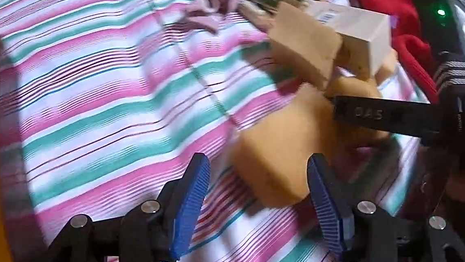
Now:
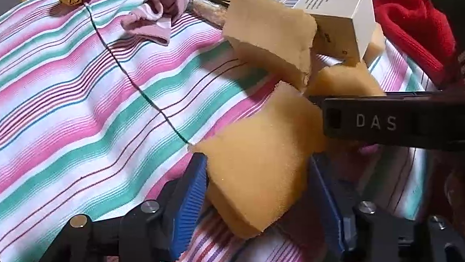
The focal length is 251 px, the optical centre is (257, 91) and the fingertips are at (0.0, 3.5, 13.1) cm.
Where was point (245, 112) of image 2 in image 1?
[274, 100]
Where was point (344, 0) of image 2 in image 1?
[367, 26]
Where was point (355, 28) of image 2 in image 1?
[371, 50]
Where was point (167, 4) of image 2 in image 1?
[221, 2]
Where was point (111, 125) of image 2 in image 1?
[162, 90]
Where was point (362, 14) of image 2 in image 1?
[379, 40]
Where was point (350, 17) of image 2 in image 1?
[368, 40]
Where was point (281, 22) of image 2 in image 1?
[314, 35]
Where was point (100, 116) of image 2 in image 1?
[153, 81]
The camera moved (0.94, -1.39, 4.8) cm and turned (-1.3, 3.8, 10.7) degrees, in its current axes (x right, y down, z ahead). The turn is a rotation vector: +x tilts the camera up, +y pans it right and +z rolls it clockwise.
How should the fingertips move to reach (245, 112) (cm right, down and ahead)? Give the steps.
Match in image 1: (274, 100)
Lens distortion: small
Without the rotation = (274, 100) rotated by (1.3, -3.8, -10.7) degrees = (258, 93)
Parallax in y = 93 - 112 = -19 px
Pixels from centre = 93 - 91 = 2 px
Depth = (focal length · move down - pixels from centre · move ahead) / parallax = (251 · (-1.39) - 2 · 4.8) / (-19) = (-348.89 - 9.6) / (-19) = -358.49 / (-19) = 18.9 cm
Right of the camera = (x - centre x) · depth / focal length = (245 - 257) · 18.9 / 251 = -0.9 cm
Down from the camera = (y - centre y) · depth / focal length = (112 - 91) · 18.9 / 251 = 1.6 cm
From the fingertips = (right, down, depth) - fingertips = (-0.9, 1.6, 18.9) - (0.0, 3.5, 13.1) = (-0.9, -1.9, 5.8) cm
If I closed now, would that point be between the fingertips? no
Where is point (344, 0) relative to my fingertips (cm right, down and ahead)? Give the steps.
Match in image 1: (367, 26)
Lens distortion: too large to triangulate
Depth ≈ 18.1 cm
Right of the camera ≈ 6.9 cm
Down from the camera ≈ -7.2 cm
From the fingertips = (right, down, depth) - fingertips = (6.9, -7.2, 18.1) - (0.0, 3.5, 13.1) = (6.9, -10.7, 5.0) cm
If I closed now, would that point be between the fingertips? no
